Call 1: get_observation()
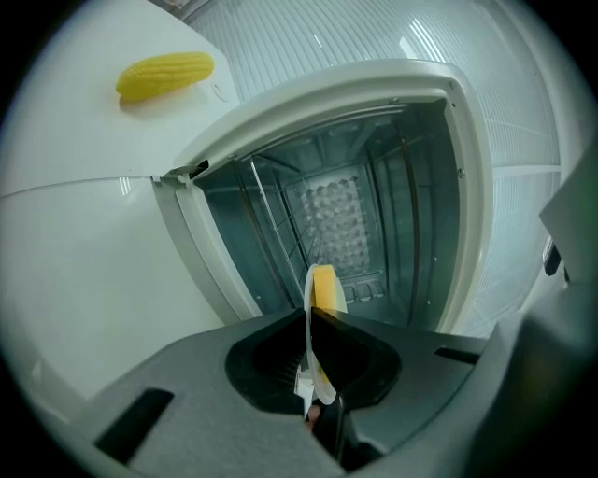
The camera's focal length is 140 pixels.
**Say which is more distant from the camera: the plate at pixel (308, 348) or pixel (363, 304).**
Pixel (363, 304).

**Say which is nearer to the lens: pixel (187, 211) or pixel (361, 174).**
Pixel (187, 211).

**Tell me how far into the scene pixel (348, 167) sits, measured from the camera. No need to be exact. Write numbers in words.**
Twenty-six centimetres.

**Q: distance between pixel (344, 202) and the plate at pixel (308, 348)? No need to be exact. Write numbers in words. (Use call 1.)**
Twenty-eight centimetres.

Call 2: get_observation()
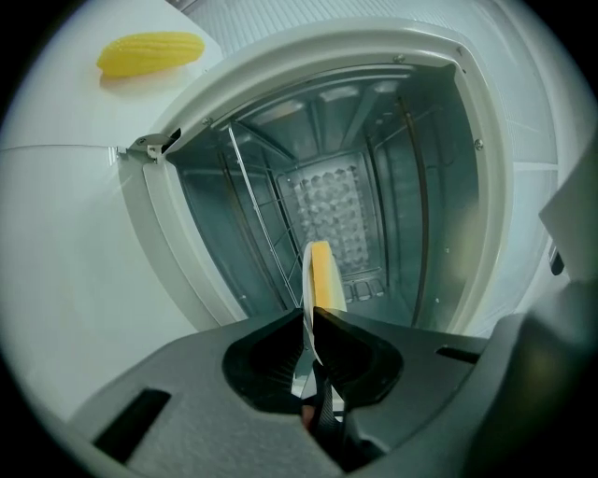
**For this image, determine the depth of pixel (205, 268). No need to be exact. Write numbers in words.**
Ten centimetres.

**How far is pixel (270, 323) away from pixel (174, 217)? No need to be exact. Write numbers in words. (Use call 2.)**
Ten centimetres.

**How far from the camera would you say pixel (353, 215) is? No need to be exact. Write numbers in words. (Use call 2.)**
Thirty centimetres.

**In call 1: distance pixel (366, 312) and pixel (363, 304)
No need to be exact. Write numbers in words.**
Two centimetres.

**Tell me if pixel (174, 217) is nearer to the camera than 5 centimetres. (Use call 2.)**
No.

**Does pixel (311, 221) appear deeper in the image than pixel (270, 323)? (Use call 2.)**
Yes.

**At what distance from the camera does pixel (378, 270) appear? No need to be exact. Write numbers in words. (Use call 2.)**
Thirty-two centimetres.

